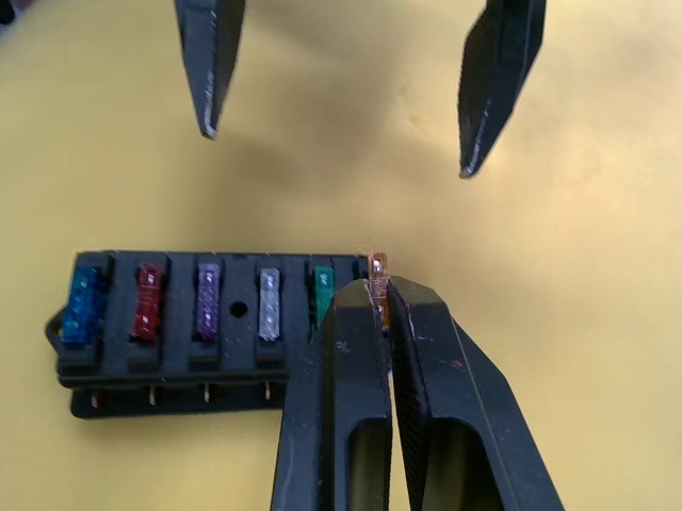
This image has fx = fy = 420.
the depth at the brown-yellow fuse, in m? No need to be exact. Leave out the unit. 0.12
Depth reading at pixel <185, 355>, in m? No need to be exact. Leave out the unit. 0.12
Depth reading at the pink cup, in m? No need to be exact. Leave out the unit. pink cup not found
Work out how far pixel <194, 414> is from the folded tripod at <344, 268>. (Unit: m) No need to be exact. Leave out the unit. no folded tripod visible
